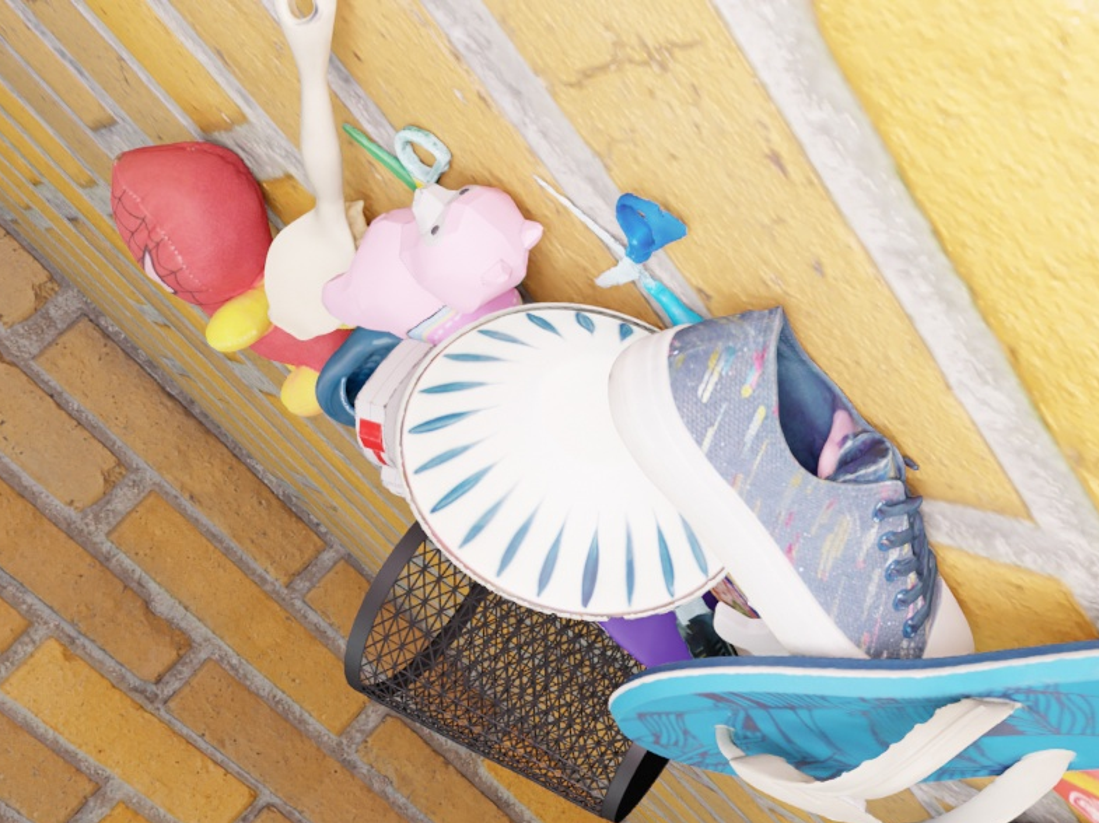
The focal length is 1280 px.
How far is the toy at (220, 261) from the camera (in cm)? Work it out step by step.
Opposite edges: (150, 146), (313, 416)
True span: about 22.6 cm
Apparent span = sqrt((313 - 150)^2 + (416 - 146)^2) = 315 px
Depth = focal length * true span / apparent span = 1280 * 22.6 / 315 = 91.8 cm
